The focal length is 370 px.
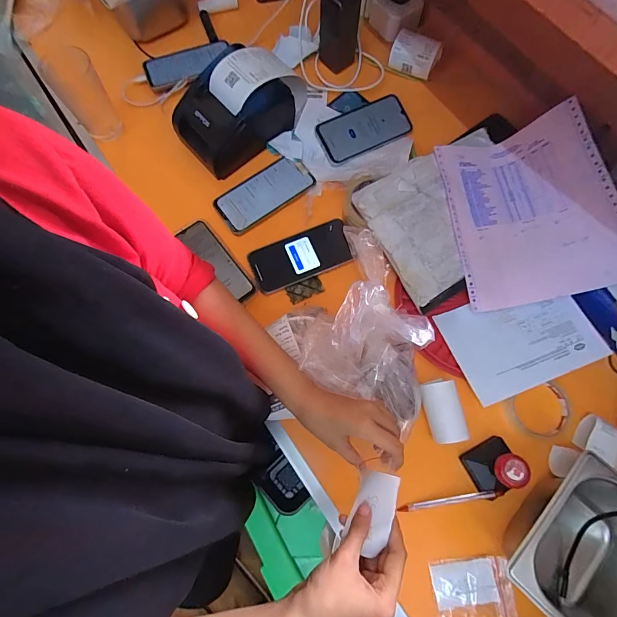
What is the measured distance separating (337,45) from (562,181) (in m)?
0.45

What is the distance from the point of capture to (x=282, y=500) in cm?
59.9

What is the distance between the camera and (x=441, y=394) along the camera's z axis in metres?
0.50

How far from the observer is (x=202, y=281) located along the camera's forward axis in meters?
0.42

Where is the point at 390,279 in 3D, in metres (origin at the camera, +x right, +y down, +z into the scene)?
(0.124, -0.043, 0.556)

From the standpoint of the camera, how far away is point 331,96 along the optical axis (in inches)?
27.36

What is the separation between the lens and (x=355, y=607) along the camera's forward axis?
31.2 centimetres

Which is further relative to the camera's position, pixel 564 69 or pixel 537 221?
pixel 564 69

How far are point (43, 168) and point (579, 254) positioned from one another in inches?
25.85

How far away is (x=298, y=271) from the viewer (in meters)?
0.59

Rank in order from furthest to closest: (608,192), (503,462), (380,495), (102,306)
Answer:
(608,192) → (503,462) → (380,495) → (102,306)

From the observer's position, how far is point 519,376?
0.53 metres

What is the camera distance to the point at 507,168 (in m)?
0.62

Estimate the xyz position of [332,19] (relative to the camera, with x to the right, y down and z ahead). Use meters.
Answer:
(0.041, -0.497, 0.630)

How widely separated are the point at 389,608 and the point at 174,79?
838mm

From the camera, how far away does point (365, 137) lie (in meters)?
0.66

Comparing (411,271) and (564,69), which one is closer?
(411,271)

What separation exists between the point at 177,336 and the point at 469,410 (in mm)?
439

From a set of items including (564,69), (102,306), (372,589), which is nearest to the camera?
(102,306)

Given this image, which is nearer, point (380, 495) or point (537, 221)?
point (380, 495)

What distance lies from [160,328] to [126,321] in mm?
26

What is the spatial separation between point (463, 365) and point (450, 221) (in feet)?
0.73

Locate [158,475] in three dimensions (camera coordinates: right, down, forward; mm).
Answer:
(-98, 109, 239)
